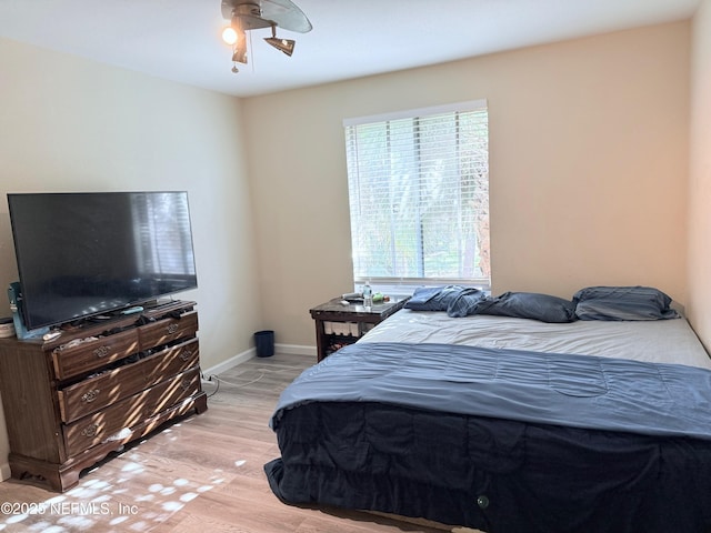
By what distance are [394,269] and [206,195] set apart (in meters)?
1.83

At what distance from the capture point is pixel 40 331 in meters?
2.59

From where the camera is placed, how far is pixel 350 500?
7.01 ft

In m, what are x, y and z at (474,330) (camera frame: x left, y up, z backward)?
(-0.76, -0.41, -2.95)

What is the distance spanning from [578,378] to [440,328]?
1066 millimetres

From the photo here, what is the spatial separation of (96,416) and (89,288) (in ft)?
2.49

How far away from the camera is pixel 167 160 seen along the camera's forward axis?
3.78 meters

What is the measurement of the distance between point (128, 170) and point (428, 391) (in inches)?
109

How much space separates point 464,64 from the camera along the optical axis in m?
3.69

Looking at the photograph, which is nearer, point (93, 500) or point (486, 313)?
point (93, 500)

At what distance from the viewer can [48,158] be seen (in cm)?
291

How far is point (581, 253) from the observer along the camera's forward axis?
3.50 metres

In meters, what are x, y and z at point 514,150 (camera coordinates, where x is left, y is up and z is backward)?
(-1.25, 0.91, -3.62)

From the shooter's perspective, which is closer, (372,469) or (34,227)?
(372,469)

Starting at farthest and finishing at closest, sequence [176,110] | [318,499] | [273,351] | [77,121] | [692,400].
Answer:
[273,351], [176,110], [77,121], [318,499], [692,400]

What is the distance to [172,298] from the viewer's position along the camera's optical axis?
12.8ft

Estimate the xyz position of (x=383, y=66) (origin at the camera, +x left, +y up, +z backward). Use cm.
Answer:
(-23, 162, -374)

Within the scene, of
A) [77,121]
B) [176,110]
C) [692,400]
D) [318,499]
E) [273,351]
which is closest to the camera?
[692,400]

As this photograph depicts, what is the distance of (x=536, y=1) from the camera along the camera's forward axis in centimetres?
262

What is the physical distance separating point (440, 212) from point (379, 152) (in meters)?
0.78

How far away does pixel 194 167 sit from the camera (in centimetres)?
406

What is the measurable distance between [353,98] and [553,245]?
83.7 inches

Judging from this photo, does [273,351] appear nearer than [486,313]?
No
